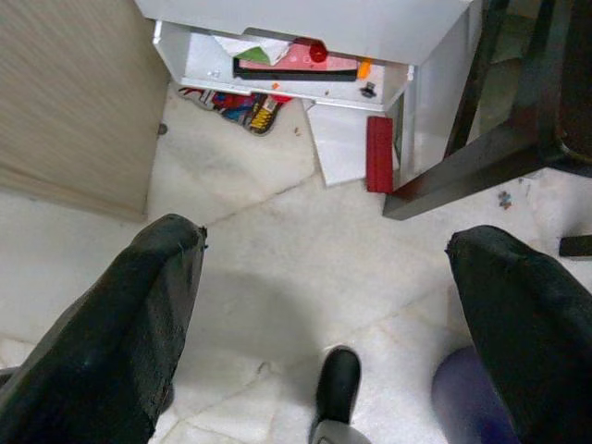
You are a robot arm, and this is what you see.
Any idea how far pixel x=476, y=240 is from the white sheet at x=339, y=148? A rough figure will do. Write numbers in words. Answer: five hundred ninety-four millimetres
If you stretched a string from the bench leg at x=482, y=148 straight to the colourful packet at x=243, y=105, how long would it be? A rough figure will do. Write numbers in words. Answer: four hundred twenty-nine millimetres
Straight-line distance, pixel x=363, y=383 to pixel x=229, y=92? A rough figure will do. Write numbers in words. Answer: five hundred fifty-eight millimetres
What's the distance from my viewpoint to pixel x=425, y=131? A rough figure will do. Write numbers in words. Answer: six hundred nine millimetres
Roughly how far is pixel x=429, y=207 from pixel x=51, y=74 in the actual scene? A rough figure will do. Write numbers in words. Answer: four hundred ninety-one millimetres
